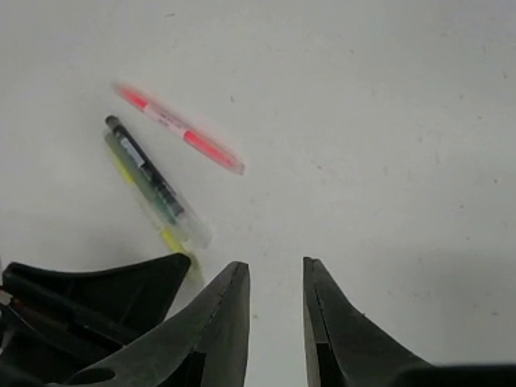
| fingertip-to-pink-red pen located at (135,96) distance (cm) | 30.4 |
